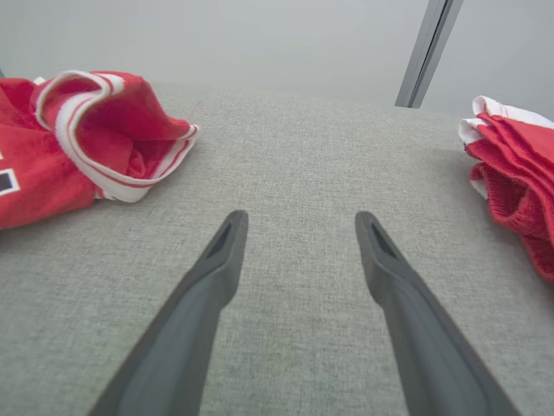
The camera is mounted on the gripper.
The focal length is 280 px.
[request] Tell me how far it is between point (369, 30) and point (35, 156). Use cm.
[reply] ~57.1 centimeters
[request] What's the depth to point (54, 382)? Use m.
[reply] ~0.122 meters
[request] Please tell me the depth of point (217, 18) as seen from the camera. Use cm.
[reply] ~56.0 centimeters
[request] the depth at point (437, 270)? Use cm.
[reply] ~15.0 centimeters
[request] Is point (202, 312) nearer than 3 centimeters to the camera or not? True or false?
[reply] false
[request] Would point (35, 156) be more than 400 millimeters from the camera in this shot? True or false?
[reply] false
